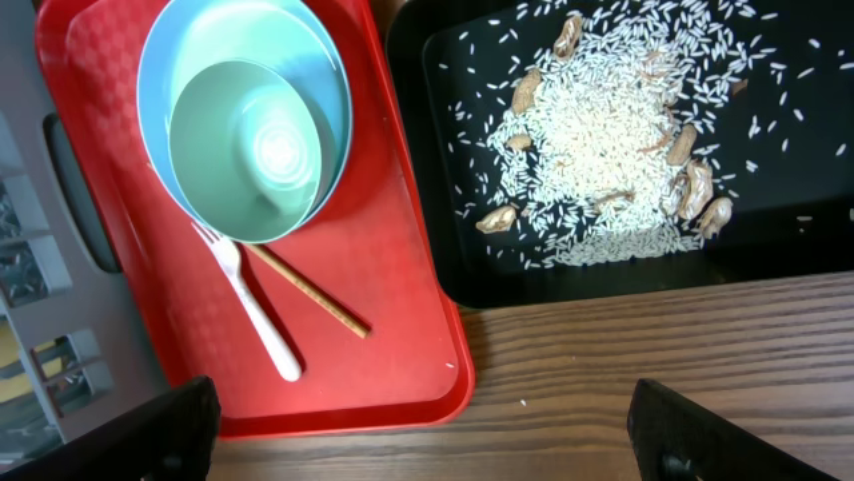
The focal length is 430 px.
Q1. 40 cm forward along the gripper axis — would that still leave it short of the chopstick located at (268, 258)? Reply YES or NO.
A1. NO.

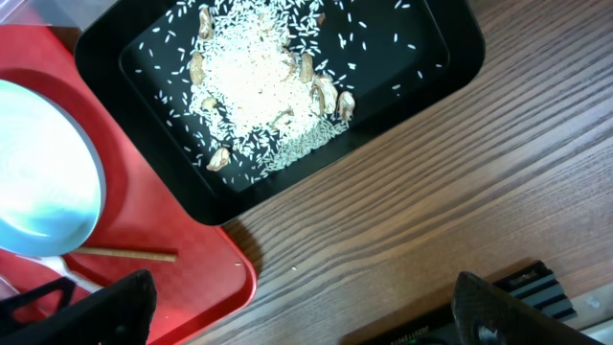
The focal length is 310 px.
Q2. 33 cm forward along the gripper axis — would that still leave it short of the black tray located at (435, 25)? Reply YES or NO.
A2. NO.

